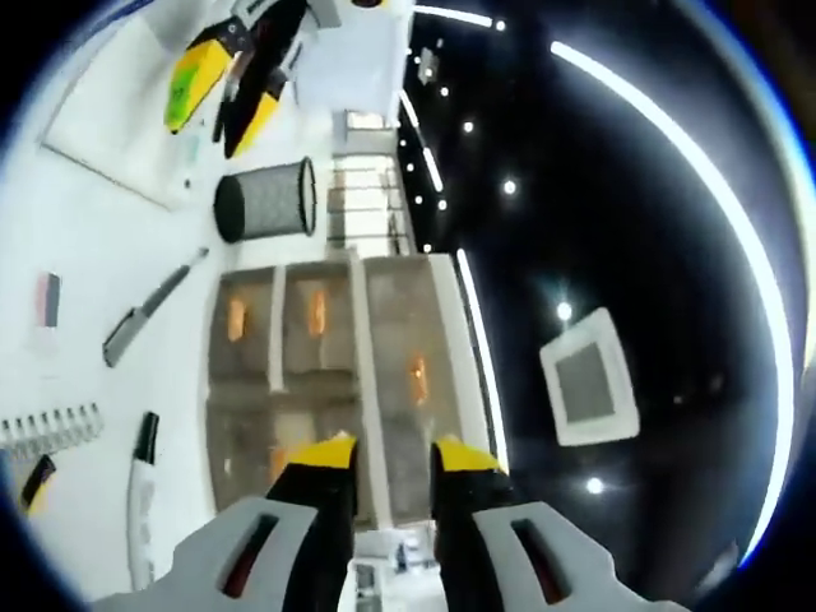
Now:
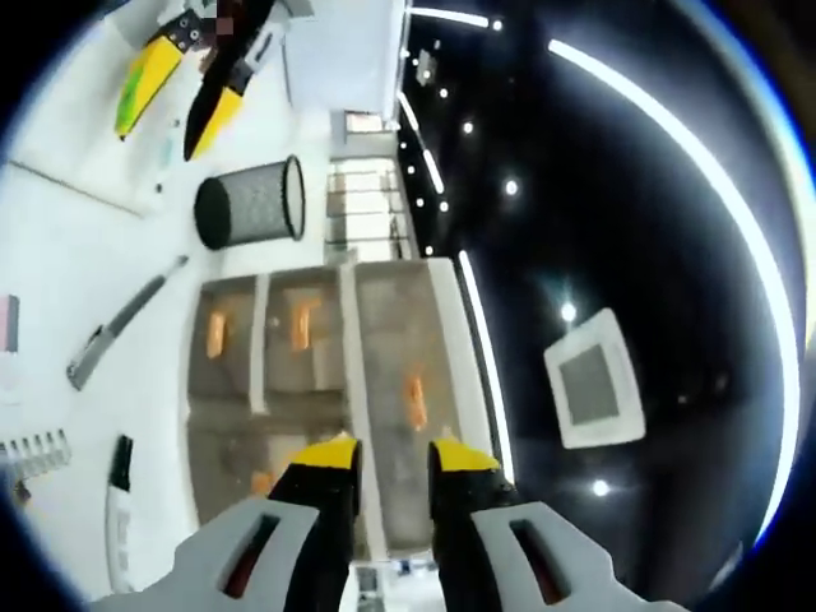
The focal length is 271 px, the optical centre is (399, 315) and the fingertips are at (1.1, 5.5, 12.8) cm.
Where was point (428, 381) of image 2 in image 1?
[430, 372]
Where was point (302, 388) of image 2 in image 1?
[315, 371]
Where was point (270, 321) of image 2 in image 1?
[287, 310]
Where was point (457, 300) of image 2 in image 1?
[456, 296]
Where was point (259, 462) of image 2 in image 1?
[273, 439]
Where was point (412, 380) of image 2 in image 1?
[416, 370]
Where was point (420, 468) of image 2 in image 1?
[423, 459]
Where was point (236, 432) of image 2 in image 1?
[251, 412]
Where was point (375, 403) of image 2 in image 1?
[382, 390]
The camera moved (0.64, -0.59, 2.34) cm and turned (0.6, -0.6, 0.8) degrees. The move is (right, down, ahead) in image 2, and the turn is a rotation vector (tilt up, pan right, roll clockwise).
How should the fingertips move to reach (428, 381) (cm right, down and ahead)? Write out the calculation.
In image 1: (430, 372)
Lens distortion: small
With the camera's turn undone = (430, 372) rotated by (-0.6, 0.6, -0.8) degrees = (434, 375)
Shift in x = 434 - 428 = 6 px, too small to triangulate
Depth by eye ≈ 18.0 cm
Right of the camera = (x - centre x) · depth / focal length = (428 - 399) · 18.0 / 271 = 1.9 cm
Down from the camera = (y - centre y) · depth / focal length = (381 - 315) · 18.0 / 271 = 4.4 cm
Offset = (right, down, depth) - fingertips = (1.9, 4.4, 18.0) - (1.1, 5.5, 12.8) = (0.8, -1.1, 5.2) cm
Between the fingers? no
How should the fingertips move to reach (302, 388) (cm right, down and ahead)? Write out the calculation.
In image 1: (315, 371)
Lens distortion: too large to triangulate
Depth by eye ≈ 16.8 cm
Right of the camera ≈ -6.5 cm
Down from the camera ≈ 4.8 cm
Offset = (right, down, depth) - fingertips = (-6.5, 4.8, 16.8) - (1.1, 5.5, 12.8) = (-7.6, -0.7, 4.0) cm
Between the fingers? no
